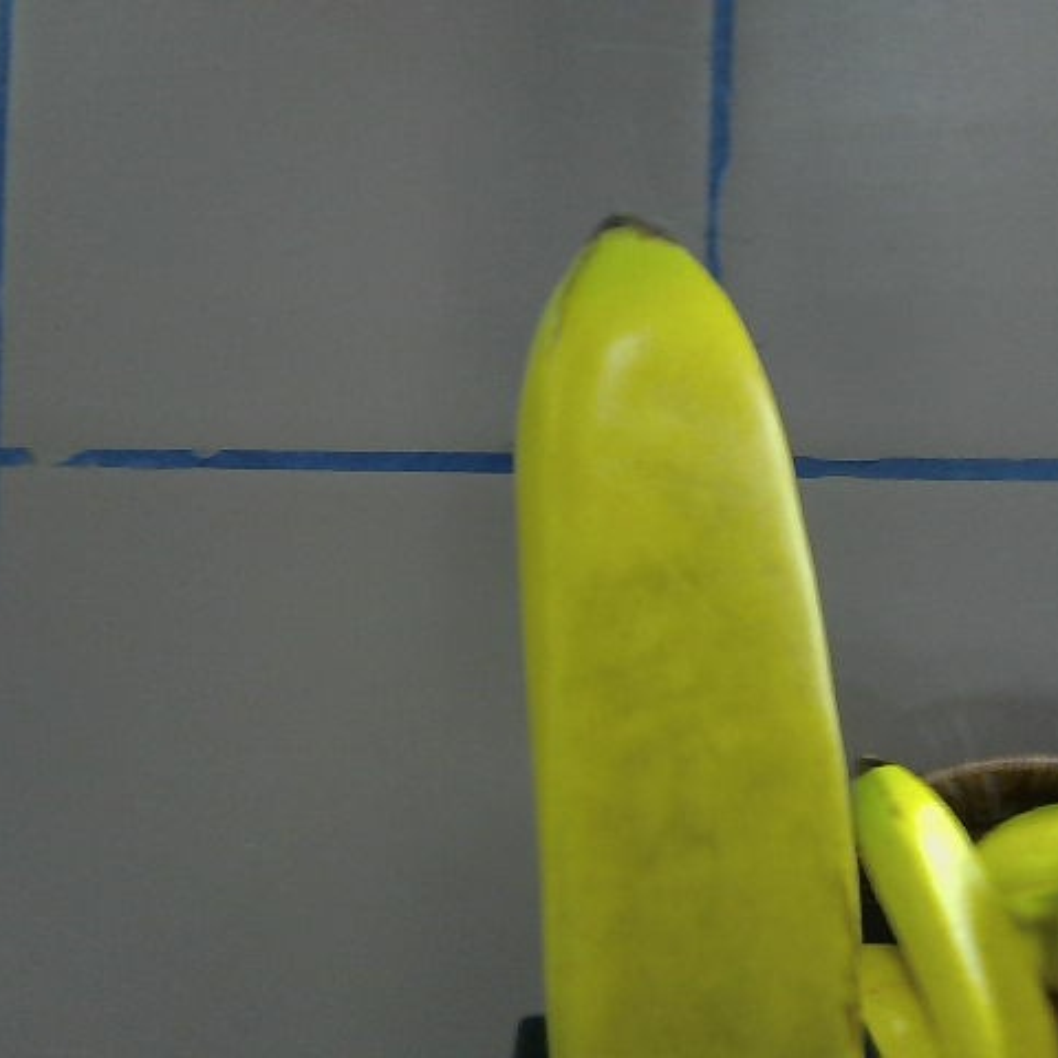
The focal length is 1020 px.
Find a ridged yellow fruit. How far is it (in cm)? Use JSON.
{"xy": [697, 858], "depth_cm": 11.6}
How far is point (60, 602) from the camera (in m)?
0.545
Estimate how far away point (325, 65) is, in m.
0.524
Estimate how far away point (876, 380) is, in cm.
46.5
